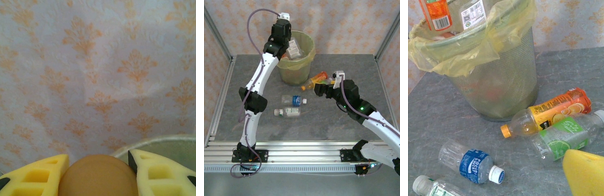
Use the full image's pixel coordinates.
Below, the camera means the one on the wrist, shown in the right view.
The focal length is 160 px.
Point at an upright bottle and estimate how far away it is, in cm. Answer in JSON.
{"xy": [436, 14], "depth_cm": 33.6}
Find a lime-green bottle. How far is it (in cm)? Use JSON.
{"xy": [565, 139], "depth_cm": 30.1}
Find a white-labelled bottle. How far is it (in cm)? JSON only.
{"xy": [474, 14], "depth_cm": 36.3}
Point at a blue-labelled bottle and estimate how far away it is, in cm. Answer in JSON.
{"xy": [471, 163], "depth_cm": 33.6}
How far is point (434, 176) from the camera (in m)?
0.419
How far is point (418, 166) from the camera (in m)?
0.460
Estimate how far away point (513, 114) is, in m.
0.423
